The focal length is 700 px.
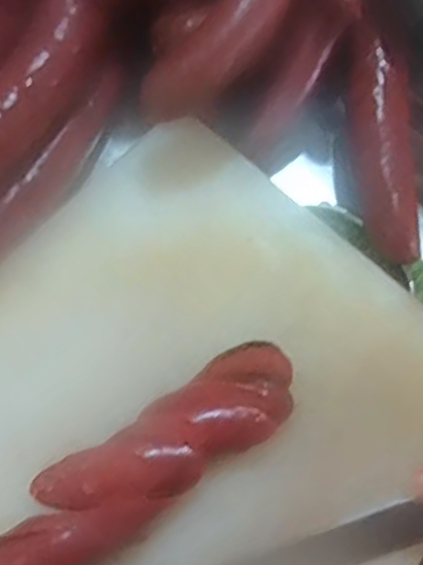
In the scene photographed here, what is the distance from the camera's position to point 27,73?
1.393ft

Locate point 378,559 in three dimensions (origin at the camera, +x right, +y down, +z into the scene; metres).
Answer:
(0.090, 0.150, 0.363)

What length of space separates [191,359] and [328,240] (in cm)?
11.3

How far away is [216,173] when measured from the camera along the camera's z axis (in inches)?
17.72

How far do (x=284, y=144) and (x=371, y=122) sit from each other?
7.1cm

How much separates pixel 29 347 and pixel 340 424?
0.184 meters

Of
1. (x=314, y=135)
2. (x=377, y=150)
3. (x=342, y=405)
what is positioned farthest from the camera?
(x=314, y=135)

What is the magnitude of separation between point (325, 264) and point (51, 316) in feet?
0.543

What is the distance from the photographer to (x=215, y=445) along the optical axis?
361 mm

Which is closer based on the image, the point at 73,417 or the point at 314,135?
the point at 73,417

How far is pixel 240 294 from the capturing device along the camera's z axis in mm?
413

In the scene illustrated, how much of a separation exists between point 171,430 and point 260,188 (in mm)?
167

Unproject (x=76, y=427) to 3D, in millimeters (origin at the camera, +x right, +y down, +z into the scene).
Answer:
(-76, 83, 395)

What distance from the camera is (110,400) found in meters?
0.397

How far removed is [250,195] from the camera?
443mm

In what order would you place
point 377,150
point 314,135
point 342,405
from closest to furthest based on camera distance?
point 342,405 → point 377,150 → point 314,135

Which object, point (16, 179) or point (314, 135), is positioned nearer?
point (16, 179)

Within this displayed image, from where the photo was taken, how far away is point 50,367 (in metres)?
0.406

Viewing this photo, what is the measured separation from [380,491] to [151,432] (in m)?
0.128

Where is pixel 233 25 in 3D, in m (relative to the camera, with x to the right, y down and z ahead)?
(0.013, -0.140, 0.397)

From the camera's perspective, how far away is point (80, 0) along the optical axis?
43.5 cm

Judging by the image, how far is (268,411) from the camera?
36.6 cm
